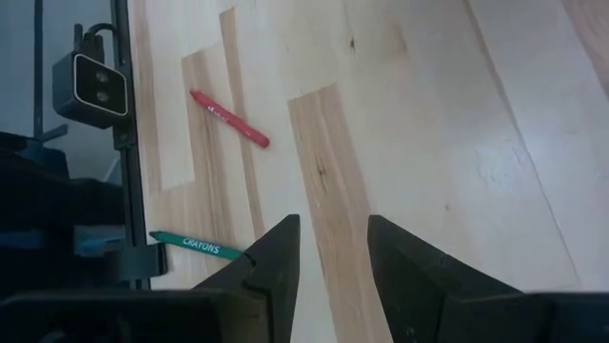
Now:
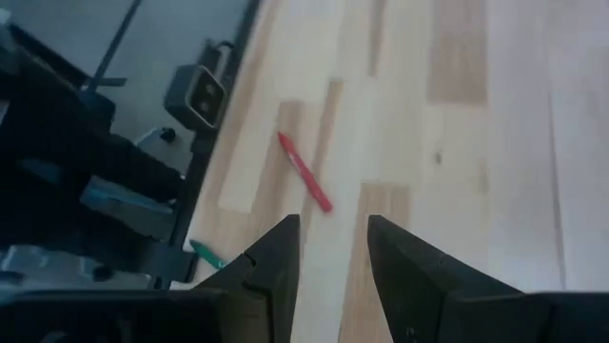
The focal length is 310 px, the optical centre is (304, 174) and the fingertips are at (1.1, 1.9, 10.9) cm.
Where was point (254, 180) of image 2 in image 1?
[186, 148]
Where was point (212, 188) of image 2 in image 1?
[151, 174]
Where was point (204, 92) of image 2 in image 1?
[96, 83]
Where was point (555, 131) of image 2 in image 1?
out of view
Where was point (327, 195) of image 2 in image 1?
[259, 130]
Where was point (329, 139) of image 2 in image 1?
[242, 74]
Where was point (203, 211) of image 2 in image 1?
[151, 201]
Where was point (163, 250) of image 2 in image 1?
[131, 253]
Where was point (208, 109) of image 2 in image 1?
[108, 97]
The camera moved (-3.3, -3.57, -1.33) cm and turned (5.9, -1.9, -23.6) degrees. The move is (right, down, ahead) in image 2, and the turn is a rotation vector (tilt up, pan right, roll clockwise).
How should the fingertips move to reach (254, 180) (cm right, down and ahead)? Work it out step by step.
Match in image 1: (186, 148)
Lens distortion: small
Without the rotation = (186, 148) rotated by (-5.9, 1.9, 23.6) degrees = (212, 137)
Parallax in y = 137 - 180 = -43 px
Pixels from centre = 137 - 174 = -37 px
Depth = (focal length * move down - pixels from centre * move ahead) / parallax = (310 * (-3.57) - (-37) * (-1.33)) / (-43) = (-1106.7 - 49.21) / (-43) = -1155.91 / (-43) = 26.9 cm
Right of the camera = (x - centre x) * depth / focal length = (254 - 304) * 26.9 / 310 = -4.3 cm
Down from the camera = (y - centre y) * depth / focal length = (180 - 174) * 26.9 / 310 = 0.5 cm
Offset = (right, down, depth) - fingertips = (-4.3, 0.5, 26.9) - (1.1, 1.9, 10.9) = (-5.4, -1.4, 16.0) cm
Between the fingers? no
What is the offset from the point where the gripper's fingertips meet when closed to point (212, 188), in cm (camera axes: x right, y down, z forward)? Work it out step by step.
Match in image 1: (151, 174)
Lens distortion: small
Without the rotation = (151, 174) rotated by (-5.9, 1.9, 23.6) degrees = (170, 147)
Parallax in x = 170 - 212 = -42 px
Pixels from centre = 170 - 304 = -134 px
Depth = (focal length * move right - pixels from centre * move ahead) / parallax = (310 * (-3.3) - (-134) * (-1.33)) / (-42) = (-1023 - 178.22) / (-42) = -1201.22 / (-42) = 28.6 cm
Right of the camera = (x - centre x) * depth / focal length = (212 - 304) * 28.6 / 310 = -8.5 cm
Down from the camera = (y - centre y) * depth / focal length = (188 - 174) * 28.6 / 310 = 1.3 cm
Offset = (right, down, depth) - fingertips = (-8.5, 1.3, 28.6) - (1.1, 1.9, 10.9) = (-9.6, -0.6, 17.7) cm
Between the fingers? no
